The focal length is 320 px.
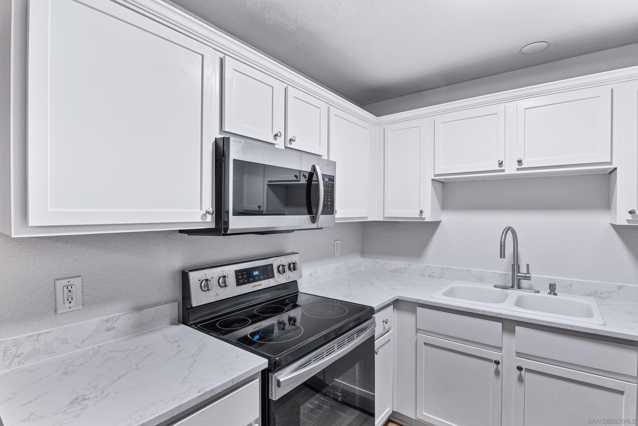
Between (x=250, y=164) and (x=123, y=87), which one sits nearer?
(x=123, y=87)

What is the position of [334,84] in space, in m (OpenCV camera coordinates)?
(0.12, -1.03, 2.55)

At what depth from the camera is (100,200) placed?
3.35 ft

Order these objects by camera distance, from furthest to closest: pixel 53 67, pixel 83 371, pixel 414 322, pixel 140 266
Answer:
pixel 414 322 → pixel 140 266 → pixel 83 371 → pixel 53 67

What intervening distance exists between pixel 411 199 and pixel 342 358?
4.24 ft

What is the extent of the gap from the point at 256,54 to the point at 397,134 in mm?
1296

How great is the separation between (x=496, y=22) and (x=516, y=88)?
2.46 ft

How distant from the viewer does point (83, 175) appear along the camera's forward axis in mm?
985

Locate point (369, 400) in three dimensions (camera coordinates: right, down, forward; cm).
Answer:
(27, 101, 171)

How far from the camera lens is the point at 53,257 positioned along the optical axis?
3.92ft

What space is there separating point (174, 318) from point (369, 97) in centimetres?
227

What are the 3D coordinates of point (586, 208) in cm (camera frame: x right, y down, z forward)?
(168, -3, 201)

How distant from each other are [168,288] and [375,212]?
5.12ft

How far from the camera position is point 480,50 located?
197cm

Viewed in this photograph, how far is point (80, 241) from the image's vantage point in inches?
49.5

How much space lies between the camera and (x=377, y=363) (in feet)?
6.29

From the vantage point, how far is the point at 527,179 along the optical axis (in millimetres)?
2191

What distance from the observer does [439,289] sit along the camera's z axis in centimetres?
221

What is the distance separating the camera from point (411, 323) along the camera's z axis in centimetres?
204

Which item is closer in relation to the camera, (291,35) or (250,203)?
(250,203)

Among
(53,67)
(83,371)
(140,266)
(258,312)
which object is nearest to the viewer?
(53,67)

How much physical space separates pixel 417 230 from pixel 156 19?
7.26ft

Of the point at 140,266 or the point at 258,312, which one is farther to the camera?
the point at 258,312
